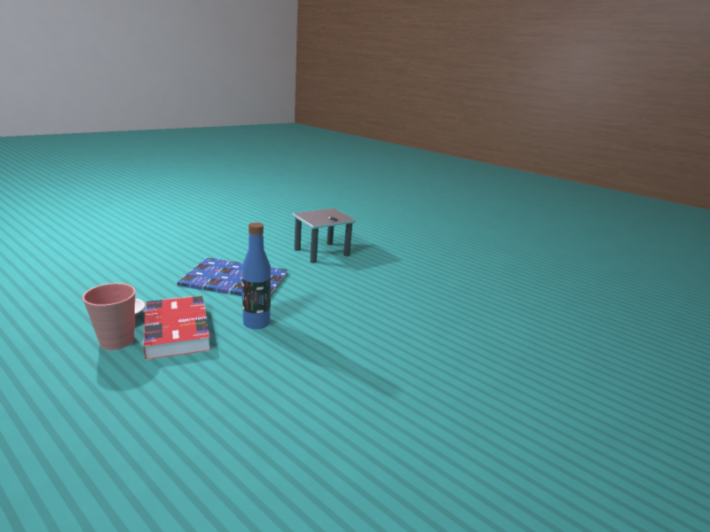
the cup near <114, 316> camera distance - 0.816 m
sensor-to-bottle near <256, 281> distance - 0.911 m
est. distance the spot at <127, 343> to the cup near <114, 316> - 0.077 m
